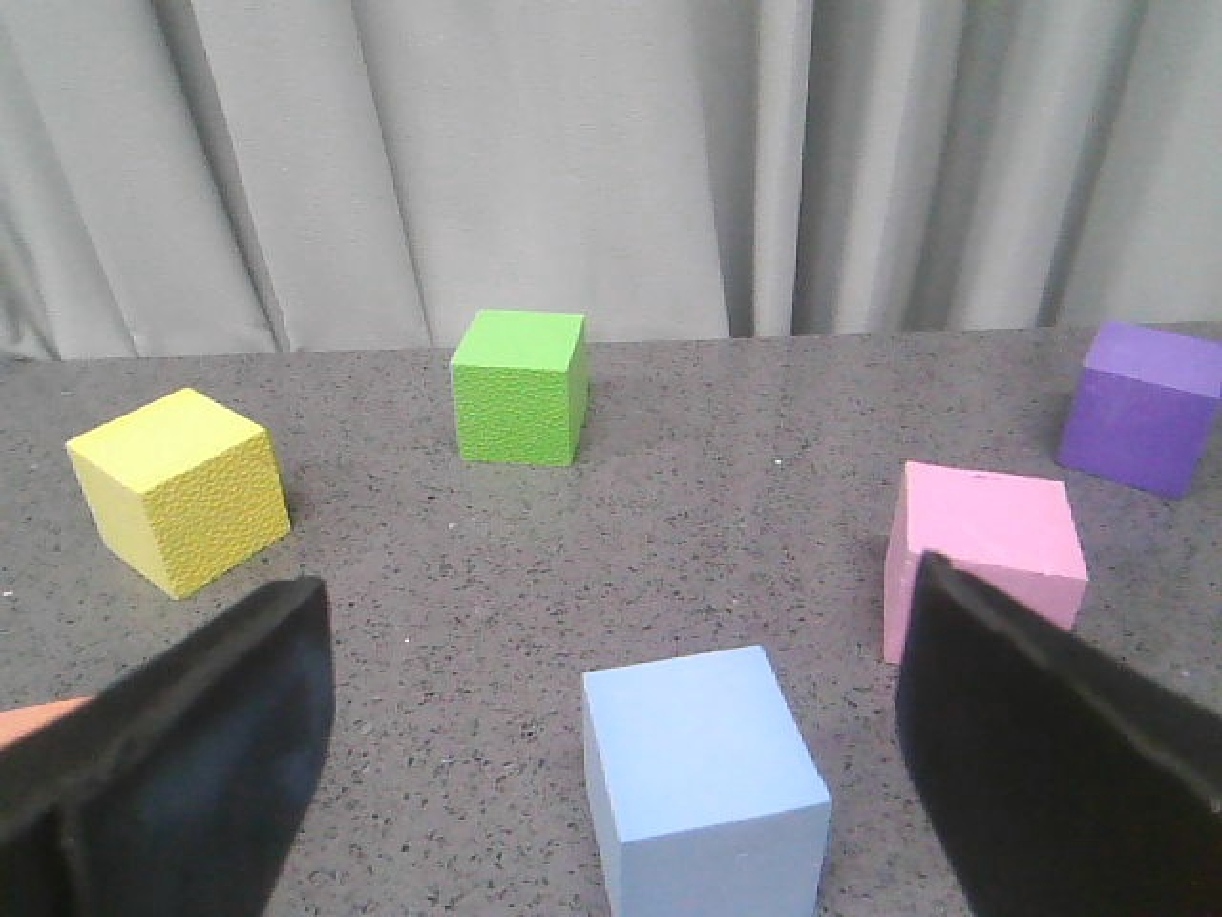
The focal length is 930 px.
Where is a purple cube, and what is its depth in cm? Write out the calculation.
Pixel: (1148, 396)
Endpoints: (1123, 481), (1166, 333)
Apparent span = sqrt((1166 - 1123)^2 + (481 - 333)^2) = 154 px
True span ≈ 7.9 cm
Depth = focal length * true span / apparent span = 930 * 7.9 / 154 = 47.7 cm
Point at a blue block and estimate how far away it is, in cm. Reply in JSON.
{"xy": [711, 803], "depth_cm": 26.2}
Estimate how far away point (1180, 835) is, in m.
0.065
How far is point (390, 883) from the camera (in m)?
0.306
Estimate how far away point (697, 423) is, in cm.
53.1
